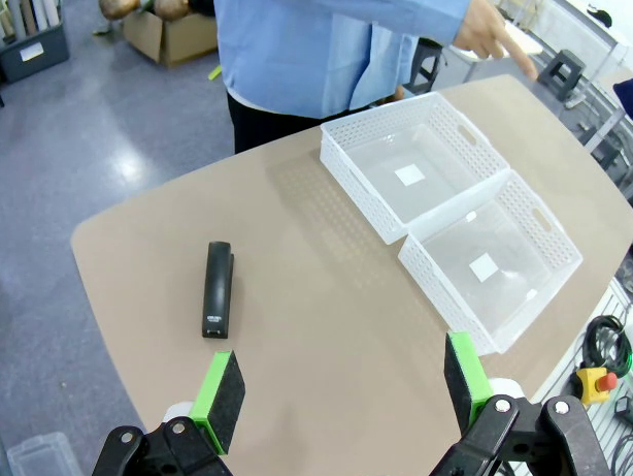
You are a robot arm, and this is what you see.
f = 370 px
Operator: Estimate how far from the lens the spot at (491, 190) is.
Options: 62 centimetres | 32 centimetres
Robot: 62 centimetres
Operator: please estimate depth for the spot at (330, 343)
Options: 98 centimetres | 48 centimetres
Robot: 48 centimetres
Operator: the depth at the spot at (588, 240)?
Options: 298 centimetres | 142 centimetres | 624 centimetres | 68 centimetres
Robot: 68 centimetres
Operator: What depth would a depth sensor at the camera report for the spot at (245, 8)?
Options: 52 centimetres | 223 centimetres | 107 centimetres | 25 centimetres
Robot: 52 centimetres
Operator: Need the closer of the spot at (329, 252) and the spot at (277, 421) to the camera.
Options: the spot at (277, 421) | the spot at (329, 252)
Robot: the spot at (277, 421)
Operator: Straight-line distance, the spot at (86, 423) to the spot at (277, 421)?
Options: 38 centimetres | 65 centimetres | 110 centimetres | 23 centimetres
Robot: 110 centimetres
